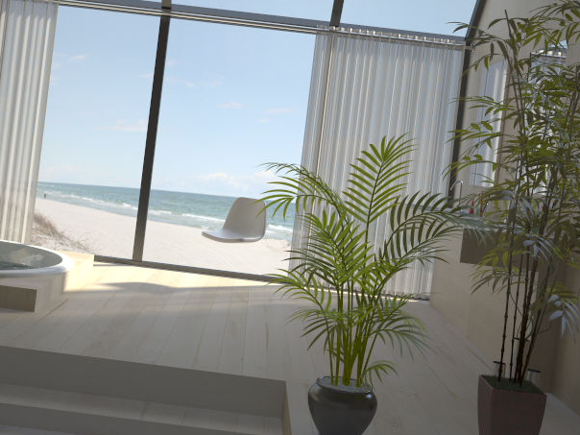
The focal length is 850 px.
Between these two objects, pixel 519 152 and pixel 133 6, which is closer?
pixel 519 152

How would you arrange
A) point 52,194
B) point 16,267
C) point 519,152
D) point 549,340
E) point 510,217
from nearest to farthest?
point 510,217, point 519,152, point 549,340, point 16,267, point 52,194

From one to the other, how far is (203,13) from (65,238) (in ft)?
35.3

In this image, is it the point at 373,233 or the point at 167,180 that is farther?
the point at 167,180

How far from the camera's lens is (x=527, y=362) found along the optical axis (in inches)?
129

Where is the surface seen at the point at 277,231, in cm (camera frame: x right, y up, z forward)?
(-25, -28, 1721)

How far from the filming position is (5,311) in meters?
4.64

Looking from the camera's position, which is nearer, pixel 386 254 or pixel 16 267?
pixel 386 254

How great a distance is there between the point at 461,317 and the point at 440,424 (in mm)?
2244

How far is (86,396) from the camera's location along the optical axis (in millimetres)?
3922

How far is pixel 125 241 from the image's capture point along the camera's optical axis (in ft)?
55.7

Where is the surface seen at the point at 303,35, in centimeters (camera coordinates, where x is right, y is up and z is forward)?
(28, 367, 1693)

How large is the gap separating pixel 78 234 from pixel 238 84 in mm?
4396

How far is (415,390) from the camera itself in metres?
4.14

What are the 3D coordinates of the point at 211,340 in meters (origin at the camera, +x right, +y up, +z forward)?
(-0.42, -0.66, 4.61)

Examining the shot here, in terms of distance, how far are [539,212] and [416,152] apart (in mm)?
3567

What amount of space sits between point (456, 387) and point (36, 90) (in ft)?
13.7

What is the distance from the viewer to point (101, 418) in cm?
369

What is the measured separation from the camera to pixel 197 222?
56.4 feet

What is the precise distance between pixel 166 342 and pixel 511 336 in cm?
185

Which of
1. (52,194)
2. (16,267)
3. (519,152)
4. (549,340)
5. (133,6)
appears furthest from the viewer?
(52,194)

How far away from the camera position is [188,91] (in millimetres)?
16940

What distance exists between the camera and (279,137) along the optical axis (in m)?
17.1
